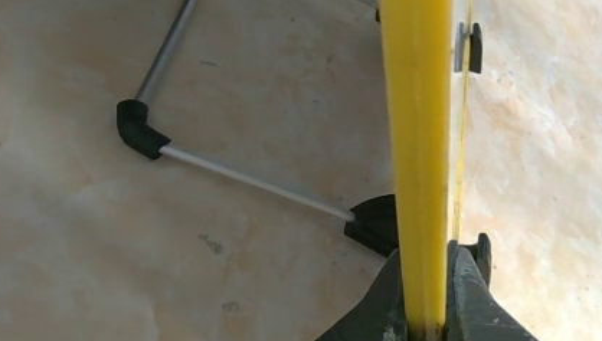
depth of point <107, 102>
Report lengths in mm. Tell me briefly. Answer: In this image, the depth of point <107, 102> is roughly 262 mm.
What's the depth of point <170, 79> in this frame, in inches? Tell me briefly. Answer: The range from the camera to point <170, 79> is 11.1 in.
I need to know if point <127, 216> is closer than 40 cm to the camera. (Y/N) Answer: Y
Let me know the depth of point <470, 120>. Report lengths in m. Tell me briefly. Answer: The z-distance from the camera to point <470, 120> is 0.374 m.
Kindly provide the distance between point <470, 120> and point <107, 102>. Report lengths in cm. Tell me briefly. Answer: The straight-line distance between point <470, 120> and point <107, 102> is 21.1 cm.
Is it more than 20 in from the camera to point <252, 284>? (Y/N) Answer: N
